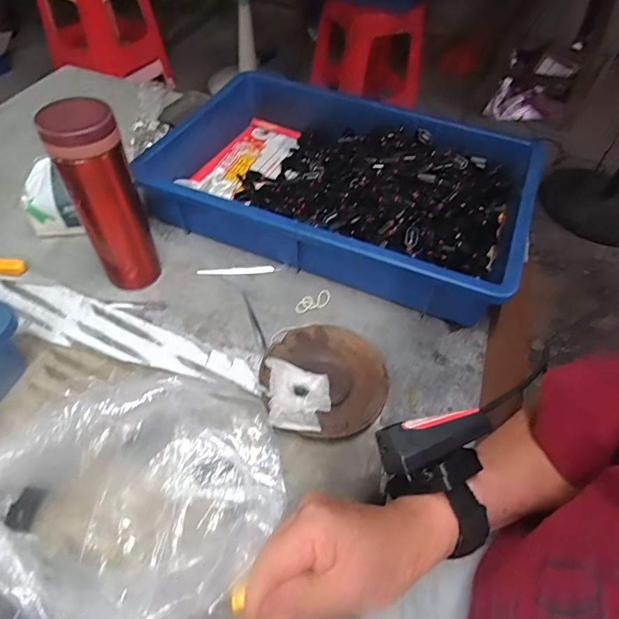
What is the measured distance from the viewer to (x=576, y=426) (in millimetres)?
276

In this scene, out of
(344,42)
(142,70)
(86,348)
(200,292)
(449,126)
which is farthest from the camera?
(142,70)

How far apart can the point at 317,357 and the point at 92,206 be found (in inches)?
9.93

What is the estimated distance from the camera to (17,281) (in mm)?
475

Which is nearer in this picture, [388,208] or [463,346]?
[463,346]

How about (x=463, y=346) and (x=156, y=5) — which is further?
(x=156, y=5)

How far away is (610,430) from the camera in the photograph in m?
0.26

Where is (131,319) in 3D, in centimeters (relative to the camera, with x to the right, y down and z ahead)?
(-18.3, 1.0, 45.8)

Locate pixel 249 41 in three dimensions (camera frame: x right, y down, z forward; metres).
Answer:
(-0.278, -1.245, 2.064)

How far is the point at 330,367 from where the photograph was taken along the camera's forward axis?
0.43 m

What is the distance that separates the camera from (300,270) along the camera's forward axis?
513mm

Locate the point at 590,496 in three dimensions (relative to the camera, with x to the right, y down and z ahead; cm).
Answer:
(16.6, 11.0, 26.2)

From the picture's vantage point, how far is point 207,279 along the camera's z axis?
0.50 meters

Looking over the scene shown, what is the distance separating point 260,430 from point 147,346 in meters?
0.17

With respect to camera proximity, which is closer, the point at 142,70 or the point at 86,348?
the point at 86,348

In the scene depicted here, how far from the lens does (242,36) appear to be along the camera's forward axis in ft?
6.79

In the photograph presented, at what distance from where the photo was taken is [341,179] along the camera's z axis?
1.741ft

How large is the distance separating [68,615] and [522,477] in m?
0.29

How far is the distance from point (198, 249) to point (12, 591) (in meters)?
0.36

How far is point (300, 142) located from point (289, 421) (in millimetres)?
447

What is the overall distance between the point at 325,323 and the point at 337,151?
0.26 m

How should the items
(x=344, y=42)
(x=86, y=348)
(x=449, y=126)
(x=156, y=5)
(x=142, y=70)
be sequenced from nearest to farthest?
1. (x=86, y=348)
2. (x=449, y=126)
3. (x=344, y=42)
4. (x=142, y=70)
5. (x=156, y=5)

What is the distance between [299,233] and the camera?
446mm
